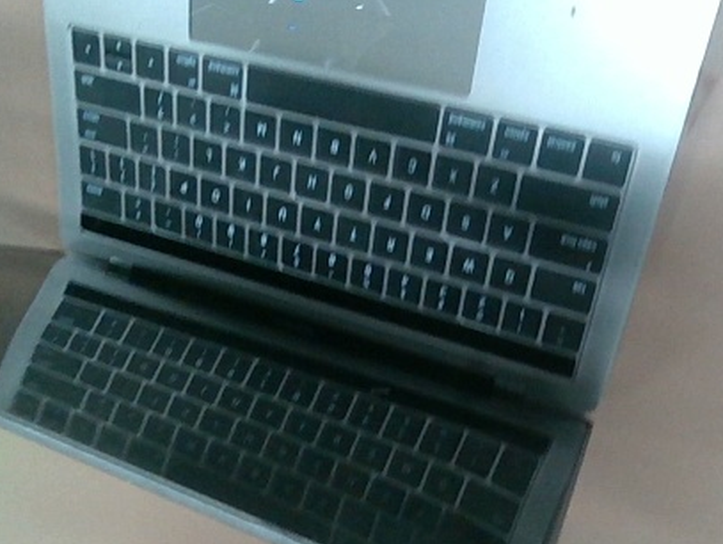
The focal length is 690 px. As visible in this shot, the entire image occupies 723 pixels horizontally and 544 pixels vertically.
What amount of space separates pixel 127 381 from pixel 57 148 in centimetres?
17.4

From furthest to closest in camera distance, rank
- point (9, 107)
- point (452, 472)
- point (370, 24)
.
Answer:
1. point (9, 107)
2. point (370, 24)
3. point (452, 472)

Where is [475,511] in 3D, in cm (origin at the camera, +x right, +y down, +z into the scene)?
(3.5, 7.4, 20.6)

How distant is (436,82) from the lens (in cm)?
28.1

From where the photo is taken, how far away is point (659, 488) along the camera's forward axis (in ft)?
0.97

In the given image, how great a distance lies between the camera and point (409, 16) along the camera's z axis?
10.99 inches

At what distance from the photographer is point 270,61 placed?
1.025 feet

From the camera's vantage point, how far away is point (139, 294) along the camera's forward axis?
1.188ft

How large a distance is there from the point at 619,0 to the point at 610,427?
177 mm

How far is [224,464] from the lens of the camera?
21.5cm

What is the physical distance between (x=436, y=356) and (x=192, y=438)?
127mm

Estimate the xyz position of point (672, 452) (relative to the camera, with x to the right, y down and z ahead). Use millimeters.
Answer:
(139, 80, 288)

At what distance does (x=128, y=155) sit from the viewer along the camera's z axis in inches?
14.35

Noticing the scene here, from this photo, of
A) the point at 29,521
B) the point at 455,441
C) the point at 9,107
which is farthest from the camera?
the point at 29,521

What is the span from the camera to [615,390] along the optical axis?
0.29m

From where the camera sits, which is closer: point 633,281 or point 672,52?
point 672,52

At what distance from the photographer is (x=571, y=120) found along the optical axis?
0.26 metres

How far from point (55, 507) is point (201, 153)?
29.6 centimetres

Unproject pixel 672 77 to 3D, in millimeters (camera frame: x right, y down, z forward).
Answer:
(113, -71, 243)

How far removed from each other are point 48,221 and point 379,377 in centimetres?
21.9

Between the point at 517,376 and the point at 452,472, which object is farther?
the point at 517,376

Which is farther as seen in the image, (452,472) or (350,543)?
(452,472)
